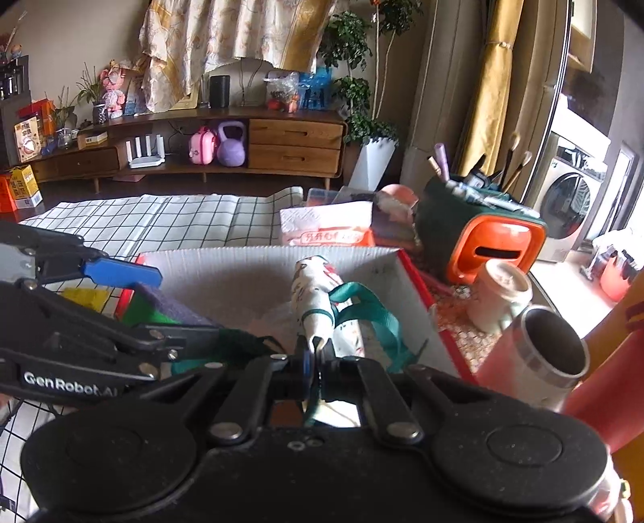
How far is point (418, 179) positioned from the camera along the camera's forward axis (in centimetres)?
155.3

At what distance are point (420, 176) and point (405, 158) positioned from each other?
154mm

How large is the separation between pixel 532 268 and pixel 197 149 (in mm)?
2026

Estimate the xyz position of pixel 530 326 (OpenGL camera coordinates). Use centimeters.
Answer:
(19.3, -4.8, -21.7)

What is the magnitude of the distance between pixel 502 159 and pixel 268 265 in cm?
143.0

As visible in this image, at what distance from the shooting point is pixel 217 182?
1665 mm

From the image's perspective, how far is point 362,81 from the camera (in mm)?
1381

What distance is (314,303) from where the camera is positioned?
0.505ft

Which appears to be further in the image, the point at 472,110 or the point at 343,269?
the point at 472,110

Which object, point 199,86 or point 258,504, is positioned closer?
point 258,504

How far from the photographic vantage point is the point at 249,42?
1.236 metres

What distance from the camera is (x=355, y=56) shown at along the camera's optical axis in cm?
124.3

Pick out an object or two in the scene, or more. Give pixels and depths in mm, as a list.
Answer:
- printed cloth bag [316, 300]: 157 mm
- faceted white pot [374, 161]: 1543 mm
- pink case [203, 147]: 1437 mm
- wooden sideboard [294, 147]: 1462 mm
- lilac kettlebell [232, 145]: 1449 mm

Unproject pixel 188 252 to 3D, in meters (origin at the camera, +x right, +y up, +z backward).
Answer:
(-0.121, 0.021, -0.267)

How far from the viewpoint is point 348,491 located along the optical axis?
0.043 metres

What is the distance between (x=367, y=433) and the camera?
61 millimetres

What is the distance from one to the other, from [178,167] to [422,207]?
1523mm

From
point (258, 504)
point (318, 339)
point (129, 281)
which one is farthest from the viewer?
point (129, 281)
